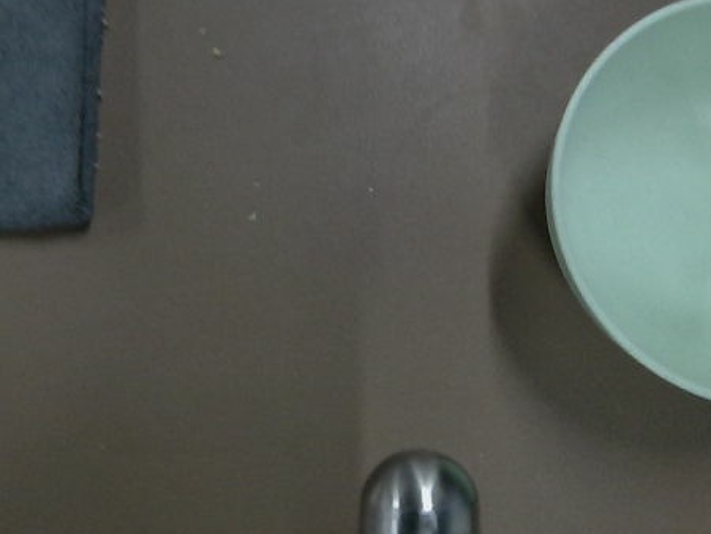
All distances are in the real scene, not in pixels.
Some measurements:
Query: Can you measure the spot at pixel x=501, y=509 to the spot at pixel x=702, y=27? No need to be exact.
Result: Looks like 0.18 metres.
Query: the depth at the spot at pixel x=11, y=155? No need to be exact.
Result: Somewhere near 0.24 metres.
Query: Camera distance of the spot at pixel x=185, y=452? No need to be exact.
Result: The depth is 0.25 metres.
Query: How far away does the spot at pixel x=239, y=87 sit from the point where this was shot? No need to be exact.
Result: Estimated at 0.25 metres.
Query: Give me the range from the camera to the spot at pixel x=501, y=509. No need to be exact.
Result: It's 0.26 metres away.
